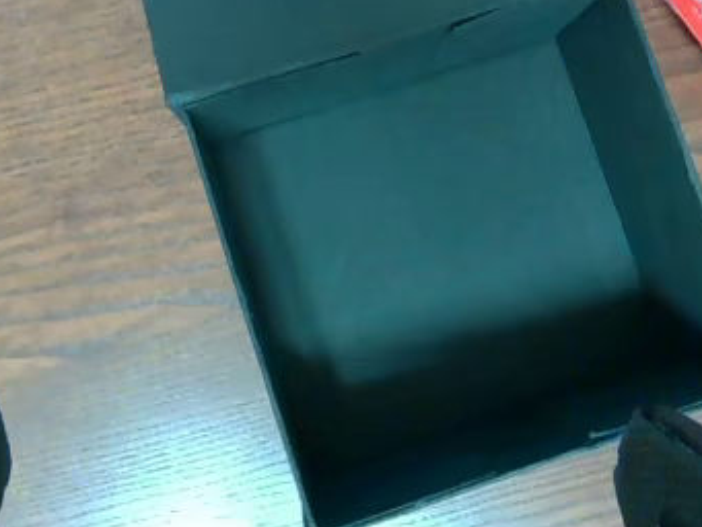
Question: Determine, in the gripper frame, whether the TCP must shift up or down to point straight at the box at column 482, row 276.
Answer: Down.

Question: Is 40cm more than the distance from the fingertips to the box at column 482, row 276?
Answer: Yes.

